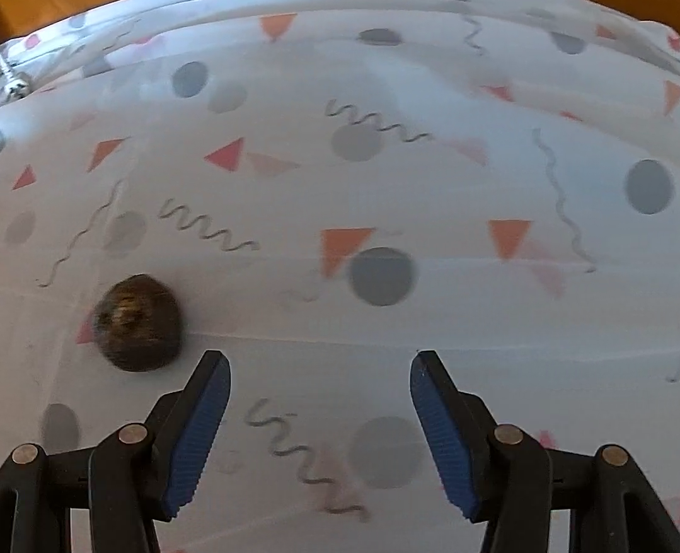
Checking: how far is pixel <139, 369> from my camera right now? 6.2 in
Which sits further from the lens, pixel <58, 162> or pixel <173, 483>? pixel <58, 162>
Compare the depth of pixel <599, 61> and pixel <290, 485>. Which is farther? pixel <599, 61>
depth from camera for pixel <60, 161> 9.1 in
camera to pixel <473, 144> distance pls 8.1 in
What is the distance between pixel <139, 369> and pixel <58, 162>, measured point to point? 7.6 in
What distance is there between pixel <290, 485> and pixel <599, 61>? 12.4 in
